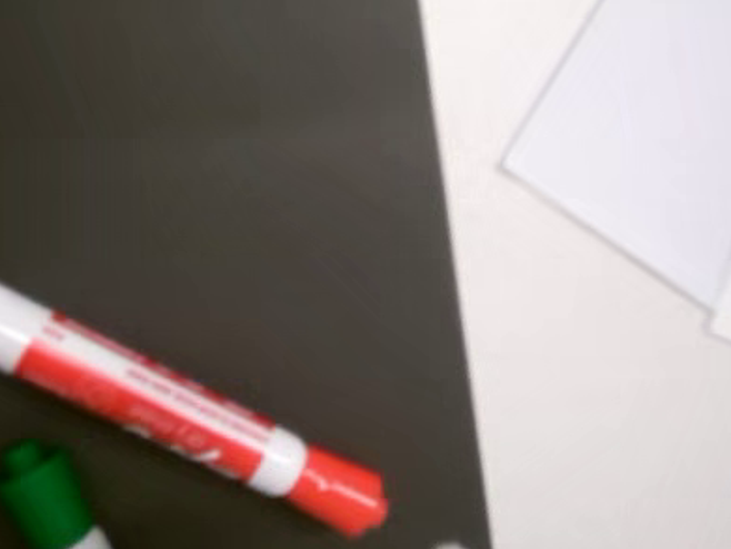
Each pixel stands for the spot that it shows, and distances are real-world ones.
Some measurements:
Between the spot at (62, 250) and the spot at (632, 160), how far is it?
0.175 m
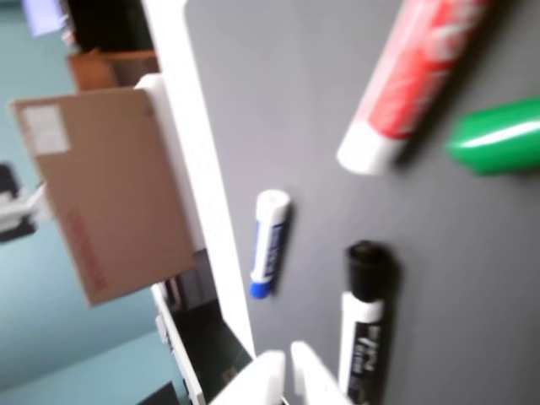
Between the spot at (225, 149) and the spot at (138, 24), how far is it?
2.495 m
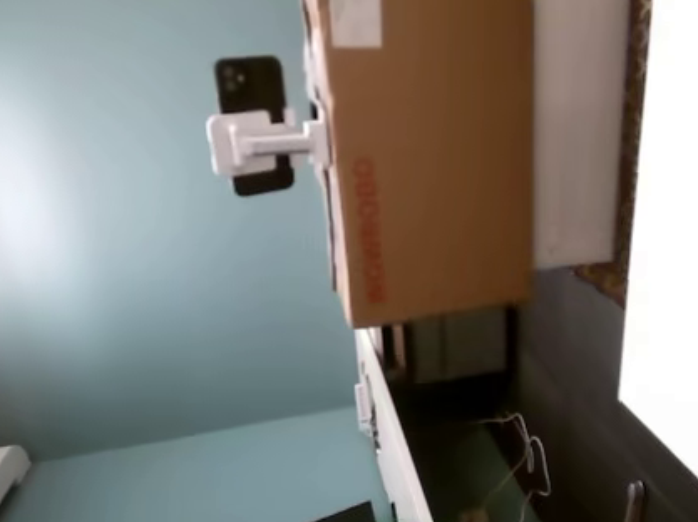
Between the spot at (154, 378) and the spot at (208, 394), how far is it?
0.267 m
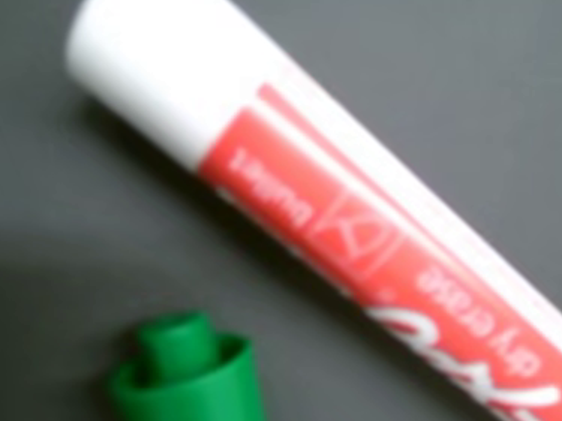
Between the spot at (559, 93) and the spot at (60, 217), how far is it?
0.087 m
